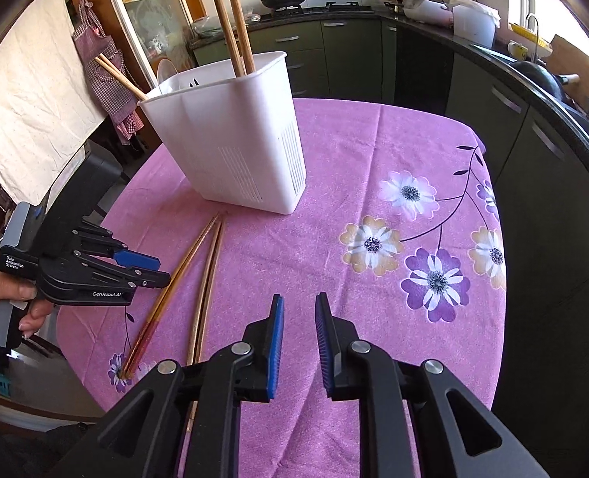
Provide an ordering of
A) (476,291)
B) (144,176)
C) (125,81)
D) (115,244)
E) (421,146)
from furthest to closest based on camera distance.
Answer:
1. (144,176)
2. (421,146)
3. (115,244)
4. (476,291)
5. (125,81)

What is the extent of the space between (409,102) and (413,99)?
55 mm

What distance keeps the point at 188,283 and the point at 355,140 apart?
281mm

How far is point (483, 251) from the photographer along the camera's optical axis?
0.194m

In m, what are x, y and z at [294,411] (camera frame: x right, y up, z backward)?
(0.000, -0.138, -0.156)

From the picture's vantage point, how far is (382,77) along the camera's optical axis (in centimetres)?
137.5

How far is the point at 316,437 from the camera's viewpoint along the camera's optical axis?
140 mm

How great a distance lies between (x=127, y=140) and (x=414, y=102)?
1614mm

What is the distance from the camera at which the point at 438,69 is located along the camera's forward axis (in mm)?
658

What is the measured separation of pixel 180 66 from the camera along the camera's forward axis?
43.18 inches

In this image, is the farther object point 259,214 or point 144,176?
point 144,176

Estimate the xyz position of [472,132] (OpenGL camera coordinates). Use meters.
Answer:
(0.302, 0.184, -0.296)

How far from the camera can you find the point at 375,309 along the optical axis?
0.190m

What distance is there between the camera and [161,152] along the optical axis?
1.337 feet

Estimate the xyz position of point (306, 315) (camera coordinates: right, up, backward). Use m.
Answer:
(0.011, -0.065, -0.199)

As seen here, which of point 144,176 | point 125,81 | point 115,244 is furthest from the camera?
point 144,176

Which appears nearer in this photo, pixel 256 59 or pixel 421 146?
pixel 256 59

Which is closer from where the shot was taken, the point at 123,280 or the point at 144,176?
the point at 123,280

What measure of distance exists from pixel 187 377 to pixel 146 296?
0.220 metres

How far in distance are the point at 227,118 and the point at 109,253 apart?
179mm

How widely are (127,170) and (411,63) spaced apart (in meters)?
2.384

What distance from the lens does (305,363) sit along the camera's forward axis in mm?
177

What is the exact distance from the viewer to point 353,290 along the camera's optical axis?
20.2 centimetres
